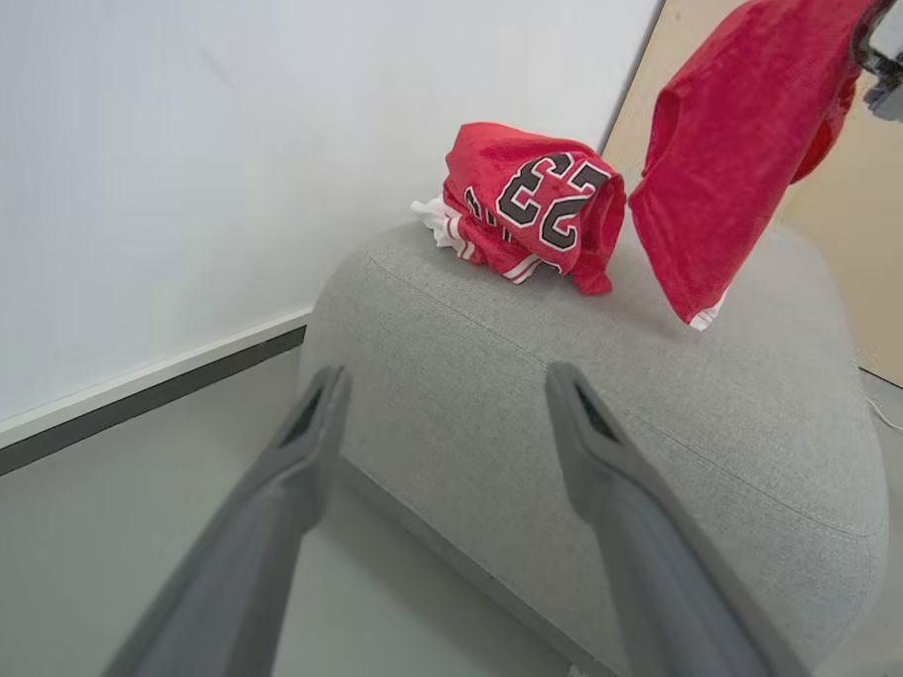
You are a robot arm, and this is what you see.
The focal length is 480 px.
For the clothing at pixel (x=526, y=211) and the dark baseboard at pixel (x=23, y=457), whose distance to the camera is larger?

dark baseboard

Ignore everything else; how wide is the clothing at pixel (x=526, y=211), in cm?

16.8

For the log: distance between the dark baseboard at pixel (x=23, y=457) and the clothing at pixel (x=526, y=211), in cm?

60.3

